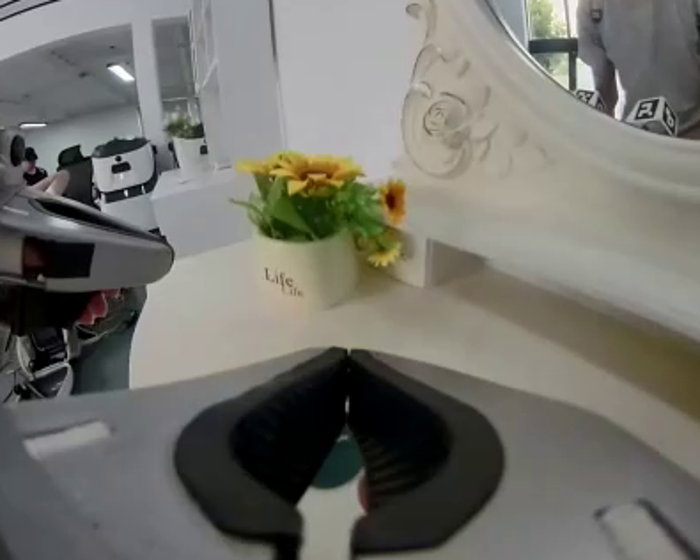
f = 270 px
(1) Any idea how far point (440, 195) is from point (449, 195)? (Unit: cm)
Solution: 1.2 cm
(2) How far is point (171, 367) from where the picture was taken? (Unit: cm)
Solution: 22.7 cm
(3) How far from the camera would you say point (481, 70) is? (Unit: cm)
Solution: 21.8 cm
(4) Estimate the distance between the camera and point (103, 190). (Unit: cm)
Solution: 160.6 cm
